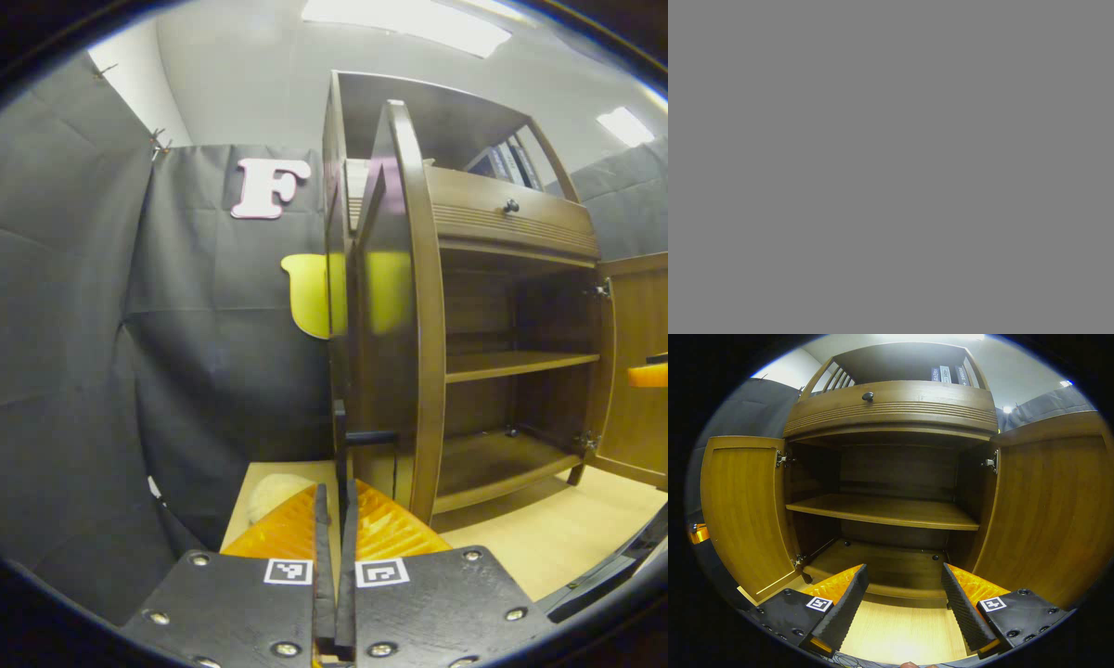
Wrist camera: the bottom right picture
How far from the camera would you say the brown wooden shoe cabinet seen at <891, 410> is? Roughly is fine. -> I'd estimate 26 centimeters.
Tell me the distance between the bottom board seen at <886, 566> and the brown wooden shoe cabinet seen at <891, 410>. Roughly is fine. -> About 58 centimeters.
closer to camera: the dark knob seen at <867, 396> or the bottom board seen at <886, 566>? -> The dark knob is closest.
